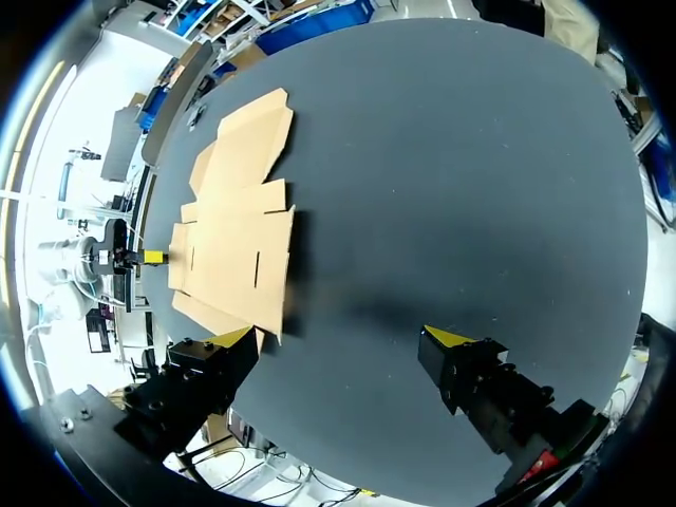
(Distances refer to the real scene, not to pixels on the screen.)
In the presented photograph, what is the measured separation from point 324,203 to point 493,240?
16.3cm

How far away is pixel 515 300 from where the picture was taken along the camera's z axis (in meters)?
0.134

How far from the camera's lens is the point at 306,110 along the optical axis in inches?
10.00

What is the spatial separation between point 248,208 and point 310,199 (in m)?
0.095

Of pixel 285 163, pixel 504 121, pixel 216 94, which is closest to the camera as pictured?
pixel 504 121

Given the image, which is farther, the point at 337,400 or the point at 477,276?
the point at 337,400

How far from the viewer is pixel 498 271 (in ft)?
0.473

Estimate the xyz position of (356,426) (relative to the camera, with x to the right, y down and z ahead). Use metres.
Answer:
(0.017, 0.181, 0.182)

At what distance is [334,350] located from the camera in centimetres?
20.2

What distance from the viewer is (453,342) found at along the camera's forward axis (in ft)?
0.269

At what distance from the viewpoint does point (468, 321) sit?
15.1 centimetres

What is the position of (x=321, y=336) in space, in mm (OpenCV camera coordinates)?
(-19, 82, 210)

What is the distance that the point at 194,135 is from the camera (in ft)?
1.464

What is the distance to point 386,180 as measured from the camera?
195 mm

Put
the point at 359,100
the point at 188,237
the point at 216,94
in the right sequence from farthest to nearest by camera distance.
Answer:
1. the point at 216,94
2. the point at 188,237
3. the point at 359,100

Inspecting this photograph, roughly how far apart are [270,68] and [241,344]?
498mm

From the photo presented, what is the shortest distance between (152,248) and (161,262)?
0.310m

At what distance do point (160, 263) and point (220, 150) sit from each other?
9.81 inches

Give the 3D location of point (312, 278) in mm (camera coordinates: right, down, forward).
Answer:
(-28, 24, 221)

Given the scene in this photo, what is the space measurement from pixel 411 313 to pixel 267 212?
0.194 meters

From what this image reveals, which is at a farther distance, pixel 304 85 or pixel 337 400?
pixel 304 85

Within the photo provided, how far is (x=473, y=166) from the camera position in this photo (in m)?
0.158
